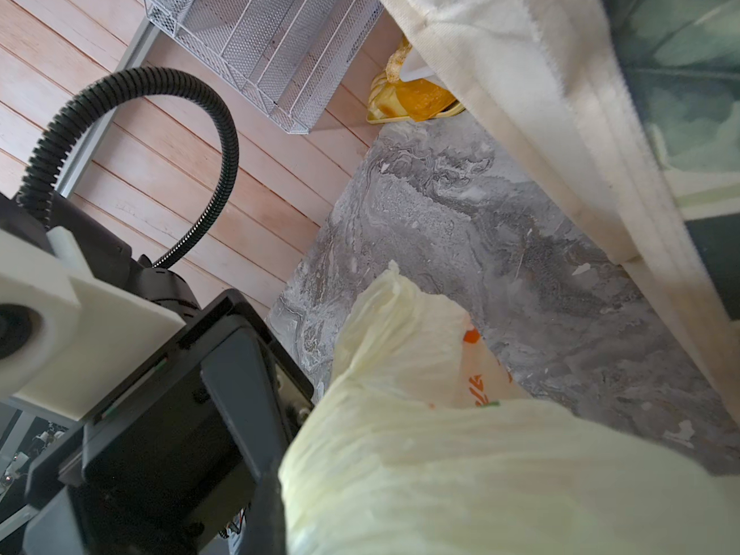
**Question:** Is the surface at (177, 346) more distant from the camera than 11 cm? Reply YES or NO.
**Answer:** YES

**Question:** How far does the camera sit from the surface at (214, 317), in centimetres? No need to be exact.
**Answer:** 14 cm

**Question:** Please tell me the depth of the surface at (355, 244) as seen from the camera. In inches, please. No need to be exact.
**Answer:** 24 in

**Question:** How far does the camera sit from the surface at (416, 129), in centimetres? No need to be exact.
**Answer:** 63 cm

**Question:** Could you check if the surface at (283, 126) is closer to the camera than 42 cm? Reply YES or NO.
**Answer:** NO

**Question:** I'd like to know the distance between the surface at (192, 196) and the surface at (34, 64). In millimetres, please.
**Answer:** 322 mm

